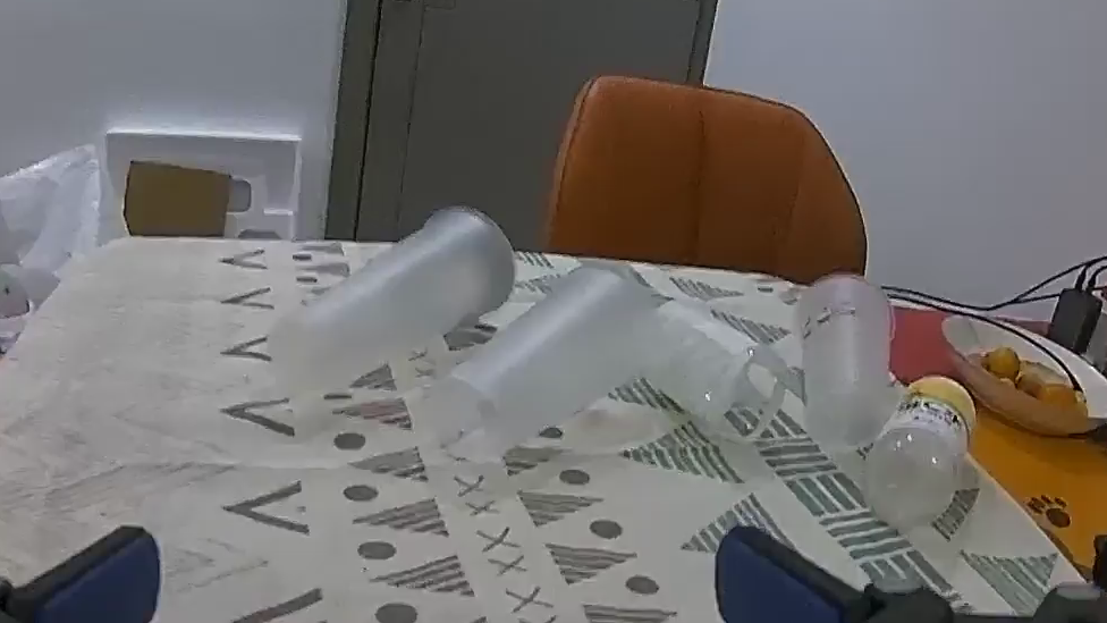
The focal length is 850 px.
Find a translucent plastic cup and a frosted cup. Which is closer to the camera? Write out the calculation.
Translucent plastic cup: at (580, 341), depth ≈ 50.5 cm
Frosted cup: at (448, 275), depth ≈ 56.7 cm
Depths: 50.5 < 56.7
Closer to the camera: translucent plastic cup
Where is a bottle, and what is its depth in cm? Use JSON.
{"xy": [914, 459], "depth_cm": 44.6}
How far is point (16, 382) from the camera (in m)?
0.48
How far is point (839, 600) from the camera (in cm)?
9.5
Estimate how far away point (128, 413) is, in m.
0.46
